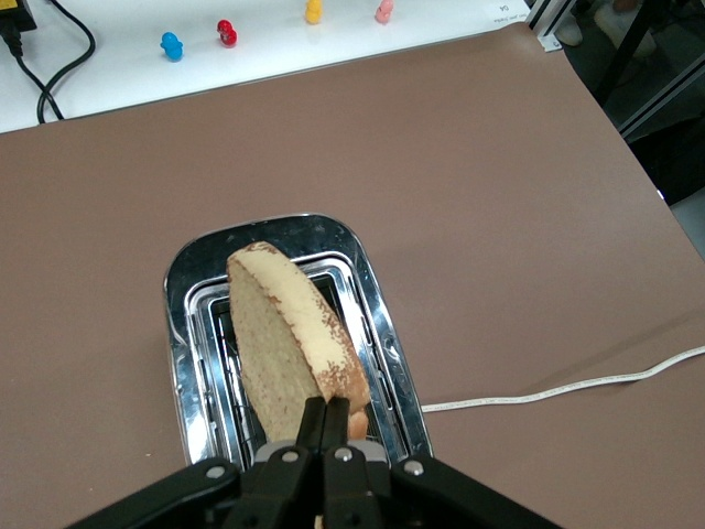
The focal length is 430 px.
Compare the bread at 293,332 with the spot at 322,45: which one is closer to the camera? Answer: The bread at 293,332
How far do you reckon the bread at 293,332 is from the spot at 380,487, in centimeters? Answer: Approx. 6.8 cm
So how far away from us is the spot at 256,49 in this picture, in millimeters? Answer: Approx. 606 mm
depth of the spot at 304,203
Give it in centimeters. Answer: Approx. 52.4 cm
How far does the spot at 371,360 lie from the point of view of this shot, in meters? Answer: Approx. 0.296 m
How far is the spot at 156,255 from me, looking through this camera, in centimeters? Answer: Approx. 47.4 cm
